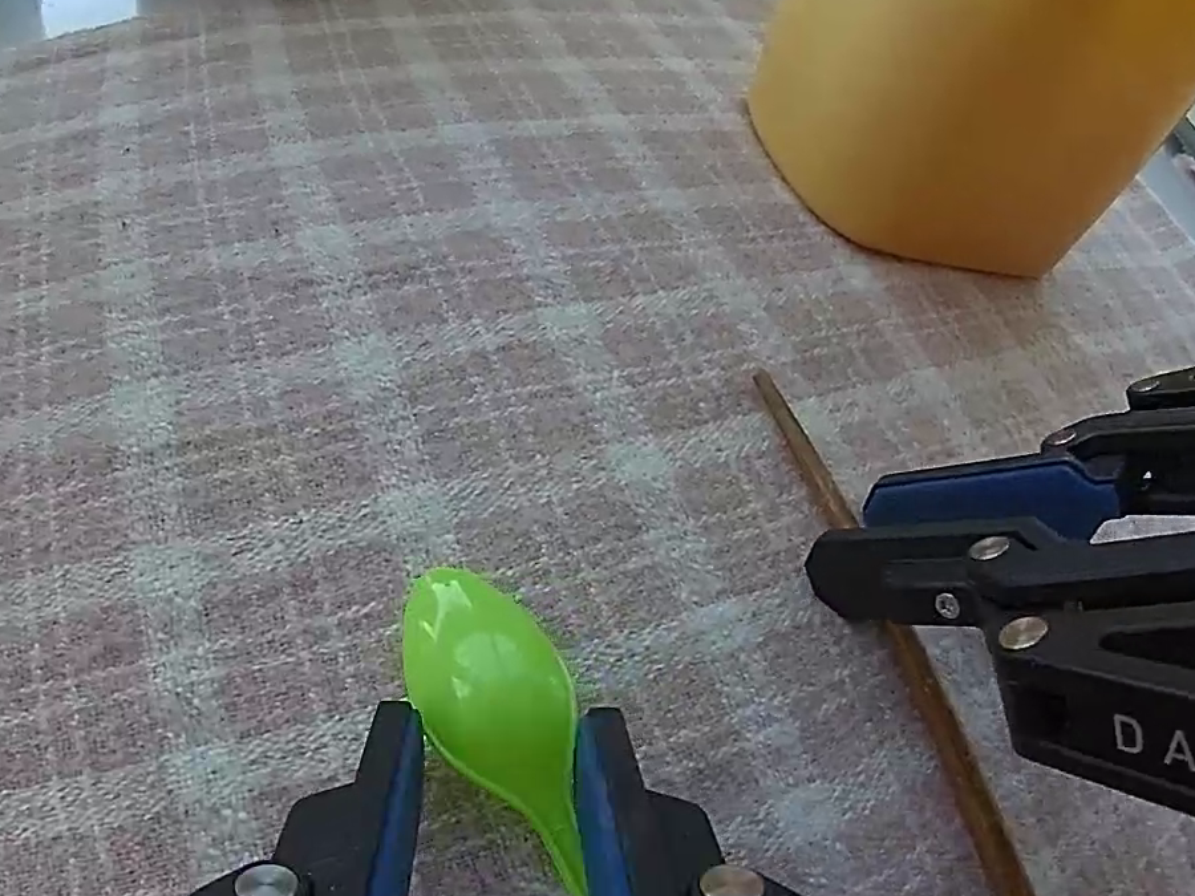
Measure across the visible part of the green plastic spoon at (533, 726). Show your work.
Actual size ≈ 2.1 cm
Edges: (466, 777), (574, 695)
Size in pixels = √((574 − 466)² + (777 − 695)²) = 136 px
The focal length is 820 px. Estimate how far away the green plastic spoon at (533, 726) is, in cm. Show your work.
Distance = focal length × actual size / size in pixels = 820 × 2.1 / 136 = 12.7 cm
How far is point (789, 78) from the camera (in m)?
0.216
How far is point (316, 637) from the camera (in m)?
0.141
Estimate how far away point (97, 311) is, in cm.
16.9
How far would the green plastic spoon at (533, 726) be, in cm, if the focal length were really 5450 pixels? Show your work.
Distance = focal length × actual size / size in pixels = 5450 × 2.1 / 136 = 84.2 cm
